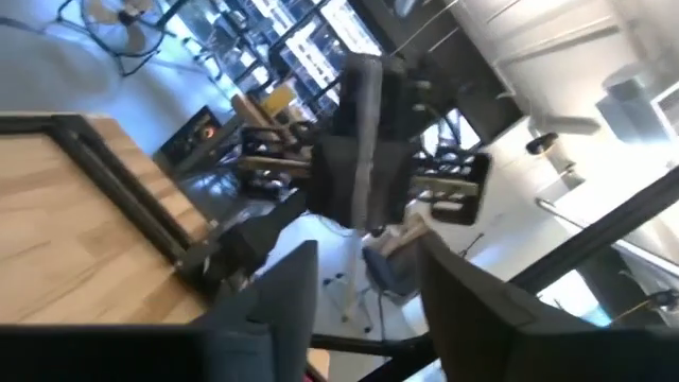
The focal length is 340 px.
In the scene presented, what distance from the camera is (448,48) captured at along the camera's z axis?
451.1 cm

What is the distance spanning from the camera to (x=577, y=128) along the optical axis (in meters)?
3.85

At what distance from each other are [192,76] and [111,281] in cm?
409.0

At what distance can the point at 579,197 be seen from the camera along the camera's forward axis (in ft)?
13.71

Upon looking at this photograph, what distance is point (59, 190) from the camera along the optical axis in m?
0.52

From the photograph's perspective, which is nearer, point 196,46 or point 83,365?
point 83,365

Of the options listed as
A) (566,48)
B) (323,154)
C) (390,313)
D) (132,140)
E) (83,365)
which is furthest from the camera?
(390,313)

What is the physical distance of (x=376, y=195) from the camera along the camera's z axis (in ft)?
0.75

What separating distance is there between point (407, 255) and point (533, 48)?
2.60 meters

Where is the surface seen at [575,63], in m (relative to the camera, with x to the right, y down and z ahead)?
(2.244, -1.258, 3.263)

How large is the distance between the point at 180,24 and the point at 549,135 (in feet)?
15.65

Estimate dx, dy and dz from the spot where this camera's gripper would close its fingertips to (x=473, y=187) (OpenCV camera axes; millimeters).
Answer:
(84, -24, 134)

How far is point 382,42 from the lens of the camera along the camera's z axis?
436.5cm

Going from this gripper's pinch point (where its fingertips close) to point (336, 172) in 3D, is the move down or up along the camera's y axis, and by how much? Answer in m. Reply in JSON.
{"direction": "up", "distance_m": 0.033}

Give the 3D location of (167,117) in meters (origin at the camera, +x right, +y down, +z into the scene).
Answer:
(-1.478, -0.652, 2.893)

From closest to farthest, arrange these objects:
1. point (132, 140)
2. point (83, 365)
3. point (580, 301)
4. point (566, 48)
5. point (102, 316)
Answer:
point (83, 365), point (102, 316), point (132, 140), point (566, 48), point (580, 301)

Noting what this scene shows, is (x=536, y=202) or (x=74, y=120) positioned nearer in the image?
(x=74, y=120)

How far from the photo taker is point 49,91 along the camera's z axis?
1.96 m

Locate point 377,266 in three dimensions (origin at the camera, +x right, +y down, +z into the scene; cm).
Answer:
(33.7, 68.9, 326.9)

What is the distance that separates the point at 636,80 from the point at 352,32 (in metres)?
2.90

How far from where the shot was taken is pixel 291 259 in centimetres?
8.7

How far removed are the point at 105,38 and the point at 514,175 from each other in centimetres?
460.3

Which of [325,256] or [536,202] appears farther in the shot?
[536,202]

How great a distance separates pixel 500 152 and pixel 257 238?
4.59m

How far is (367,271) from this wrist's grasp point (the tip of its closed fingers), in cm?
332.8

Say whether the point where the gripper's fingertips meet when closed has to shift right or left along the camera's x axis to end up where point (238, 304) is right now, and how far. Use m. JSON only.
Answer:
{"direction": "left", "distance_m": 0.029}

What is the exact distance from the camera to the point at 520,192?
4441mm
